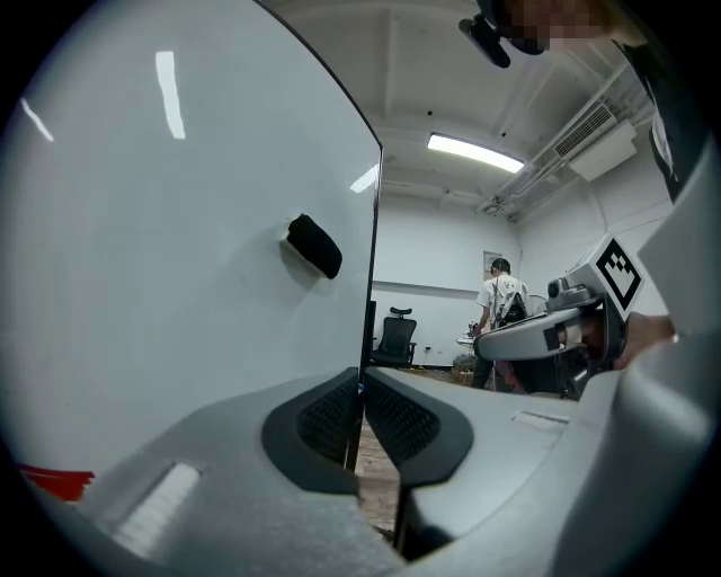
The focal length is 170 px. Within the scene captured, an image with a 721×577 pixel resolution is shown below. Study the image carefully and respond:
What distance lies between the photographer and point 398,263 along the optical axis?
288.8 cm

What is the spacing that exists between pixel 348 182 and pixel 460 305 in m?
3.072

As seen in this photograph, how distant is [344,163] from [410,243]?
9.035ft

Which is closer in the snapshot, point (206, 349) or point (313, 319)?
point (206, 349)

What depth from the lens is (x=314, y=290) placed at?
11.94 inches

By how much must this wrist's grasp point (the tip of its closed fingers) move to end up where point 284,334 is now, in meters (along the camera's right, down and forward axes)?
(-0.125, 0.020, 0.138)

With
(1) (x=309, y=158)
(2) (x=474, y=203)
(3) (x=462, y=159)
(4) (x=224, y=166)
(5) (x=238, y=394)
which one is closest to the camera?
(4) (x=224, y=166)

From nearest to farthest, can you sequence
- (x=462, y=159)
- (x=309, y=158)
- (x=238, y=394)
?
(x=238, y=394) → (x=309, y=158) → (x=462, y=159)

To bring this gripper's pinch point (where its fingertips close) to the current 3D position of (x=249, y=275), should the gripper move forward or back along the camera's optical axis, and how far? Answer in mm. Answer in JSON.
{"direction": "forward", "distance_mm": 86}

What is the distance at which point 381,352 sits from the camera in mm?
2378

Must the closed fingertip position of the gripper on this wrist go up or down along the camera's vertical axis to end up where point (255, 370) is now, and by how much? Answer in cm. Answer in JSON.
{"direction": "down", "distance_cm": 6.3}

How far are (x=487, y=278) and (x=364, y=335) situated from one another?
3.293 meters

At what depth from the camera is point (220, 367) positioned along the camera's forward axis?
0.160m

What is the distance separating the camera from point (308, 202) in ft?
0.894

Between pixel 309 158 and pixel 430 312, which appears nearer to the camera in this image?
pixel 309 158

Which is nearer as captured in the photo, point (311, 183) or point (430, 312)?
point (311, 183)

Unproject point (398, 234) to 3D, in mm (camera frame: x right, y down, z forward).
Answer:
(689, -939, 2920)

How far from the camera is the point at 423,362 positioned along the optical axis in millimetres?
2756

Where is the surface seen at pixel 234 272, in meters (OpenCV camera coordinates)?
(-0.151, -0.018, 0.178)

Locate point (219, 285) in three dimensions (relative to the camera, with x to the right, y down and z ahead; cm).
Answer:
(-16.1, -0.2, 16.2)

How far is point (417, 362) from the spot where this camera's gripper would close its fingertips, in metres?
3.111

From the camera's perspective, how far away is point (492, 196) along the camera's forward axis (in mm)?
2377

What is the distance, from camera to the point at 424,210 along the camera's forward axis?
9.572 ft

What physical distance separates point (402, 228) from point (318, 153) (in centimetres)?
289.8

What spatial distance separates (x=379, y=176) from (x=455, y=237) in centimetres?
293.1

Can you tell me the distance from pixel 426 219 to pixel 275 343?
3.287 meters

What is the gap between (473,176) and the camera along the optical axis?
7.486 feet
